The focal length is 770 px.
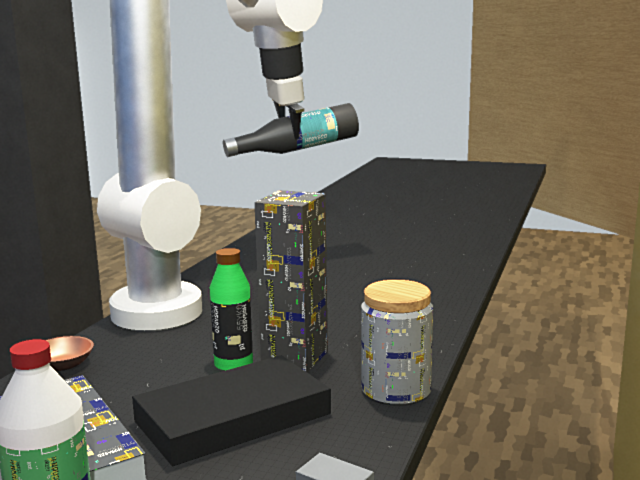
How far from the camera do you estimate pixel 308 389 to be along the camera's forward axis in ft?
2.81

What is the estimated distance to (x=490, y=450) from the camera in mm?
2510

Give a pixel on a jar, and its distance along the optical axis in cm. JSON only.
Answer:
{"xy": [397, 342], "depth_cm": 85.6}

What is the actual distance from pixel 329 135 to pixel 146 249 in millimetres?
386

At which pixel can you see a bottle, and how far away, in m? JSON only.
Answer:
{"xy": [309, 135], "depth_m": 1.292}

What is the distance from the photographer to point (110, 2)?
104.2 centimetres

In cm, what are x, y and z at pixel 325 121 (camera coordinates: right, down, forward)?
(0.9, -20.0, 129.9)

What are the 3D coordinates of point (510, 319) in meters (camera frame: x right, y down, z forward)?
(0.892, 0.372, 3.600)

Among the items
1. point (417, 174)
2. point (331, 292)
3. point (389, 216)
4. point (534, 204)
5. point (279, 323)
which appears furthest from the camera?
point (534, 204)

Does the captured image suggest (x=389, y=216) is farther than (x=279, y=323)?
Yes

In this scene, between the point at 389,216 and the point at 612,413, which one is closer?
the point at 389,216

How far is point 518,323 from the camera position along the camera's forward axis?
139.80 inches

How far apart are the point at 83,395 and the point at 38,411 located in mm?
258

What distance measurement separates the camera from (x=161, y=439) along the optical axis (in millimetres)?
785

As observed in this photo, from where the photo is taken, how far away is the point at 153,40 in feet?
3.41

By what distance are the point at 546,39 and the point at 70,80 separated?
3.97 m

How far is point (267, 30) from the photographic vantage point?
119.5cm

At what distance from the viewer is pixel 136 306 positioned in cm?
111.2

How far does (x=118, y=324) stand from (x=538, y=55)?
4915 mm
